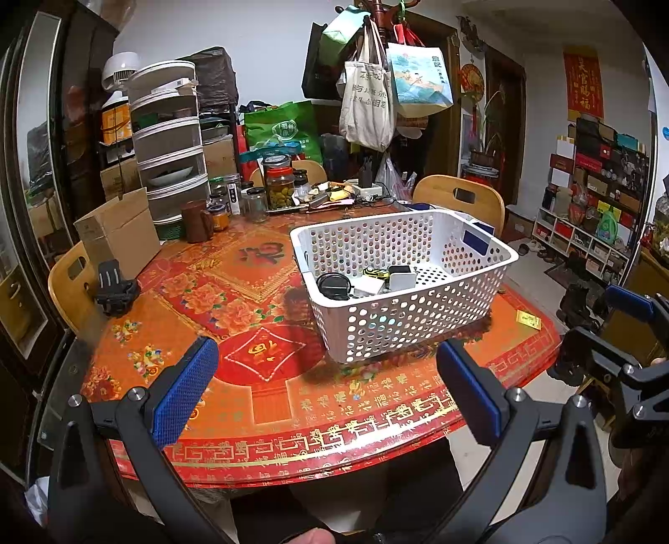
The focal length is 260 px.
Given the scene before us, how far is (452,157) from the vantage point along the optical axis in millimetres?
2122

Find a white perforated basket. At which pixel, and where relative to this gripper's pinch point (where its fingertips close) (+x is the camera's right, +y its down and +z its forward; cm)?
(418, 331), offset (11.9, 5.3, 18.2)

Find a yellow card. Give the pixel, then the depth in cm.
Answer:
(528, 320), 35.3 cm

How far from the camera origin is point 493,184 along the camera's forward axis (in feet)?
6.722

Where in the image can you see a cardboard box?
[116, 234]

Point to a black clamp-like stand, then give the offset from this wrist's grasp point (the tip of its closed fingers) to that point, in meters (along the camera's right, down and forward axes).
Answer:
[114,286], offset (-0.459, 0.015, 0.284)

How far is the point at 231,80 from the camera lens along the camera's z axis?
101.0 centimetres

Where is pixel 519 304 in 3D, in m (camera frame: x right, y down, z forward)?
(0.374, 0.078, 0.394)

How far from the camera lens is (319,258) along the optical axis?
445 mm

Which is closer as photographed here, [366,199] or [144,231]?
[144,231]

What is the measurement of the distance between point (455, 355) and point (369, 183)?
0.937 m

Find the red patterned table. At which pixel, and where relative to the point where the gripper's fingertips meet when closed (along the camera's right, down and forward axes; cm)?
[267,402], offset (-7.4, 13.9, 15.2)

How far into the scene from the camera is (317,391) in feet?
0.973

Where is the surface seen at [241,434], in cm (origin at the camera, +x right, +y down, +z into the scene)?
(-10.1, 20.0, 24.0)

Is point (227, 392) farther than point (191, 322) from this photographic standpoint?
No

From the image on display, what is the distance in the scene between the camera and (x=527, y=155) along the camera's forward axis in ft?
7.933

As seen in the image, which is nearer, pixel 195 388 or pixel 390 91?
pixel 195 388

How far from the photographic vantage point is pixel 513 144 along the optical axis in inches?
95.17

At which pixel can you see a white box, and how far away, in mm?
(402, 276), 410 mm

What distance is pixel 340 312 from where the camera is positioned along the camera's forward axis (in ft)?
0.849

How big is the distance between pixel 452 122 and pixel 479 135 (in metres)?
0.452

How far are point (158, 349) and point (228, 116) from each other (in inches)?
44.67

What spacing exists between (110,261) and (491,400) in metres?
0.641
